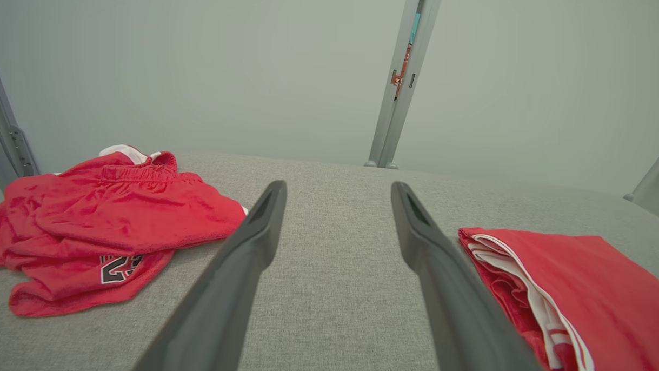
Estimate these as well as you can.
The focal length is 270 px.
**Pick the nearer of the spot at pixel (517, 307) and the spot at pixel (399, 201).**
From the camera's viewpoint, the closer of the spot at pixel (517, 307) and the spot at pixel (399, 201) is the spot at pixel (399, 201).

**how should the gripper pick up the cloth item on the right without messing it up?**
slide one finger under the folded layers and pinch them all together, then lift slowly so it doesn't unfold.

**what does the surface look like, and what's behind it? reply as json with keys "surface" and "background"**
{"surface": "flat, speckled grey", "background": "plain pale wall with metal posts"}

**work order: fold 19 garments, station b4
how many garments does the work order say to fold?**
the work order says to fold 19 garments.

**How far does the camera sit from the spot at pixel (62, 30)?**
Looking through the camera, the spot at pixel (62, 30) is about 55.5 cm away.

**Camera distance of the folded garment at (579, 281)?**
The depth of the folded garment at (579, 281) is 24.4 cm.

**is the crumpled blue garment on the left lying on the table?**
there's a crumpled garment on the left, but it's red, not blue.

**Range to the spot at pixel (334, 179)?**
Looking through the camera, the spot at pixel (334, 179) is about 40.5 cm away.

